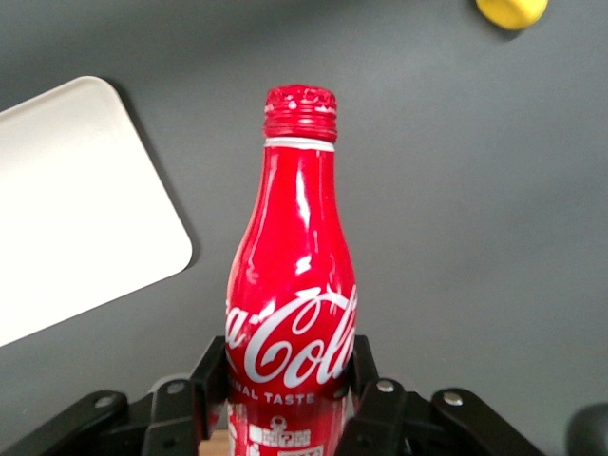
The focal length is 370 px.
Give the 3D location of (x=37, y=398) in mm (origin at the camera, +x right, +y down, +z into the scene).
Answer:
(-396, 249, 530)

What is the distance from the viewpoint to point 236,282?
127mm

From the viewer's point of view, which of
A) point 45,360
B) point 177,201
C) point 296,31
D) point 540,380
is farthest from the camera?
point 540,380

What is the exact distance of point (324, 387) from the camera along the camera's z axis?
12.6 centimetres

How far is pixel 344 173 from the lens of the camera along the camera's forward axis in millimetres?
481

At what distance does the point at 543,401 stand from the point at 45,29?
0.858 m

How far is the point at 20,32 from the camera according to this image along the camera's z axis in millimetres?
435

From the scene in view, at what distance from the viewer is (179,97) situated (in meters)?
0.456

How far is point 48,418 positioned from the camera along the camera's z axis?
53.8 centimetres

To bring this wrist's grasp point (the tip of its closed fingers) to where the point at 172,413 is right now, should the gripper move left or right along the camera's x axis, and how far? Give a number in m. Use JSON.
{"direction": "left", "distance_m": 0.026}

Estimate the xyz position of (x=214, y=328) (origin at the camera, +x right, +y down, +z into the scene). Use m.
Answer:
(-0.133, 0.141, 0.518)

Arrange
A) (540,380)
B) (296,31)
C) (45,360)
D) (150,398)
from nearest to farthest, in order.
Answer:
(150,398), (296,31), (45,360), (540,380)

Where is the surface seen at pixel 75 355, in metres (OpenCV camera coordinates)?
(-0.333, 0.182, 0.519)

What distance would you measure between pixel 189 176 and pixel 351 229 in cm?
22.5

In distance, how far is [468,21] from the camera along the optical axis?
1.484 ft

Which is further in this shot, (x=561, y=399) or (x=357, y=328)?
(x=561, y=399)

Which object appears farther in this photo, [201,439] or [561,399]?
[561,399]

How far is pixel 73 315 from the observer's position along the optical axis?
50.6cm

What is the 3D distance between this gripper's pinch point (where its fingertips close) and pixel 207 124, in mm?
379

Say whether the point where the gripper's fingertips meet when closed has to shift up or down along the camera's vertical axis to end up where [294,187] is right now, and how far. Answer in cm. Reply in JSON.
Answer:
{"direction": "up", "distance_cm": 6.7}

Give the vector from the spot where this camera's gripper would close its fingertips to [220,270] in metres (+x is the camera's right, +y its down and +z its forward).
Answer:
(-0.110, 0.004, 0.346)

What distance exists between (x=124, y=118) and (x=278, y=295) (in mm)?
435

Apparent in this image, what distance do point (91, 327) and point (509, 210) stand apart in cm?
60.5

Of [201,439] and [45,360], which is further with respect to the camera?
[45,360]

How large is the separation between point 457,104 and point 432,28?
0.099 m

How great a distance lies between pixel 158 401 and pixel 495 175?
502mm

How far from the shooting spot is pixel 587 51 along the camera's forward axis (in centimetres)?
46.5
